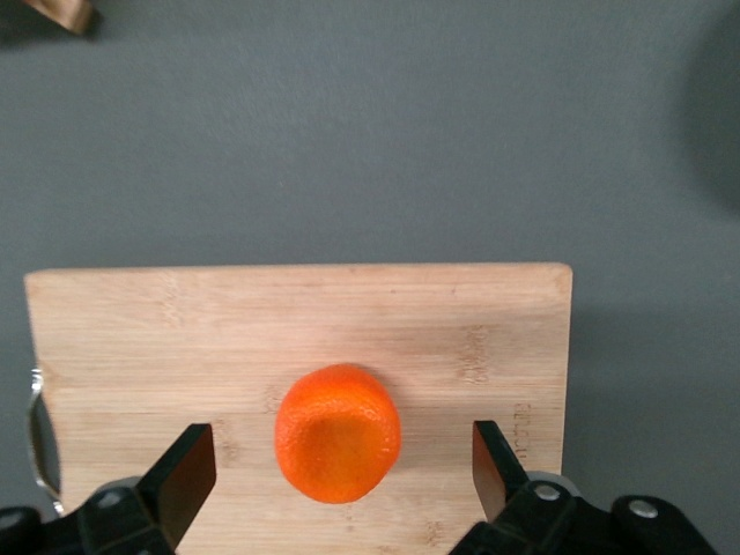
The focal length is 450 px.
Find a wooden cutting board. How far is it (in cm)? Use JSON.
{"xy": [147, 352], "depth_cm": 27.9}
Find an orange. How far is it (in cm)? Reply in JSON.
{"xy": [338, 424], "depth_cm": 22.7}
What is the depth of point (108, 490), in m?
0.108
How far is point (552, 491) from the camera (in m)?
0.104
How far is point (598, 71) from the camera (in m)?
0.254
